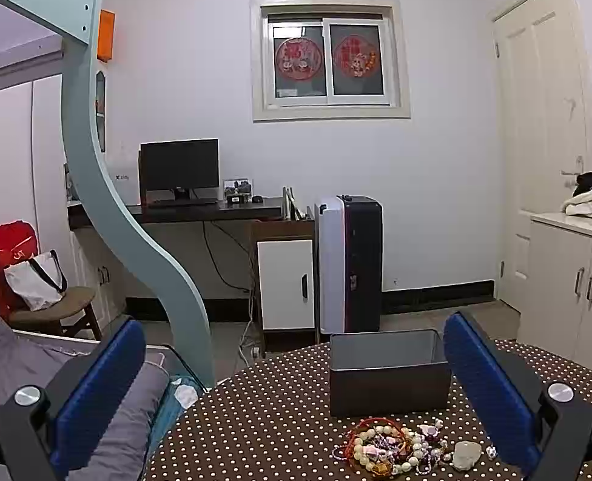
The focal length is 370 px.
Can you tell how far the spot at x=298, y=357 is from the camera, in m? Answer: That's 0.550 meters.
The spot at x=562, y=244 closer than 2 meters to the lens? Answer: yep
